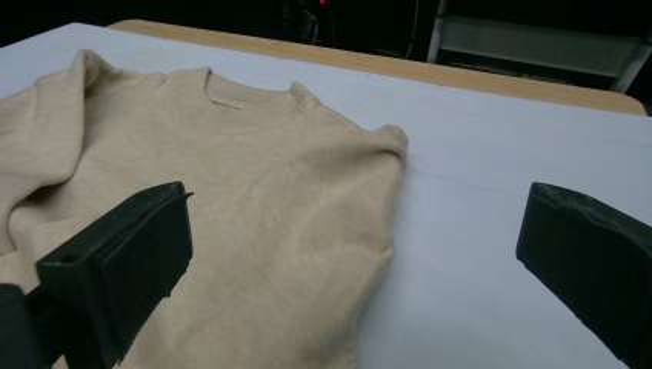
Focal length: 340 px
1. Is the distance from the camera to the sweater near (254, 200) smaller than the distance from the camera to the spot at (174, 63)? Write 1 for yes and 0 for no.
1
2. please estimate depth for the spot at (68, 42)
That's 48.0 cm.
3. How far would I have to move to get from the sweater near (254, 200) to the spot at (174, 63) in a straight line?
Best guess: 28.4 cm.
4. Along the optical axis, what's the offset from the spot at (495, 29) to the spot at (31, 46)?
Something like -90.8 cm.
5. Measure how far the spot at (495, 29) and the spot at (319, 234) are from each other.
Estimated: 152.8 cm.
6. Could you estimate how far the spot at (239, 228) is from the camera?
It's roughly 21.3 cm from the lens.
